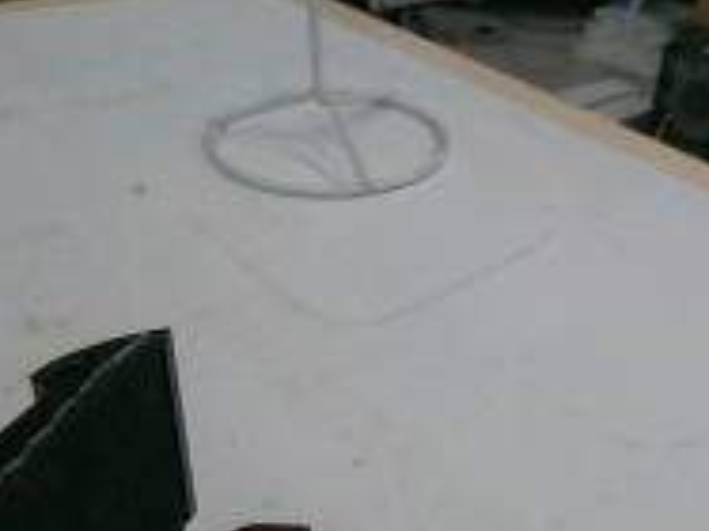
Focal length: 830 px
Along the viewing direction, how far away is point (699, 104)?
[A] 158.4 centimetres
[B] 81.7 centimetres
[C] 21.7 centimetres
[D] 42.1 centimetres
A

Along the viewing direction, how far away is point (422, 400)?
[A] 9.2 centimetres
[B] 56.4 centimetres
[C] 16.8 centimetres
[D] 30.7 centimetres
D

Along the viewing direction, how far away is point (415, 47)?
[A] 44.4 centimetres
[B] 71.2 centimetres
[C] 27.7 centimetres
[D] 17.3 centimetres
B

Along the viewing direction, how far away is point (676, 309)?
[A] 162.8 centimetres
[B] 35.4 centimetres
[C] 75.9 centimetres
B

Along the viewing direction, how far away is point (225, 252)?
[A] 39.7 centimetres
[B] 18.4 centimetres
A

